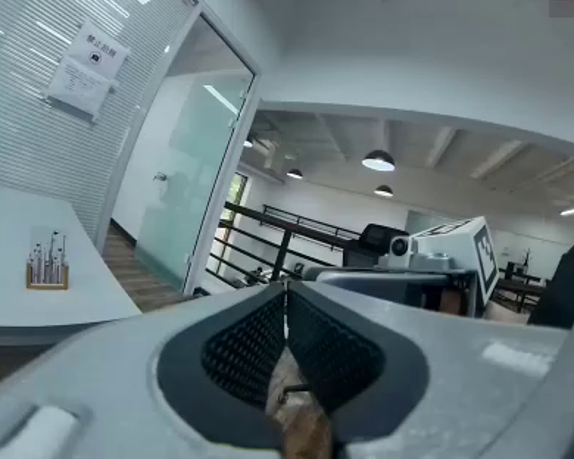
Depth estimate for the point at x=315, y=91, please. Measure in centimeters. The point at x=315, y=91 sits about 190.8 cm away.
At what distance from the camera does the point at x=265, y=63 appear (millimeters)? Its depth is about 1958 mm.
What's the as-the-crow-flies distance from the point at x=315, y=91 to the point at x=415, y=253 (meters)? Roughly 2.204 m in a straight line.
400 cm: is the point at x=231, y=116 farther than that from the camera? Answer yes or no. No.
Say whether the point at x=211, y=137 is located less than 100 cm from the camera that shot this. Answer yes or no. No.
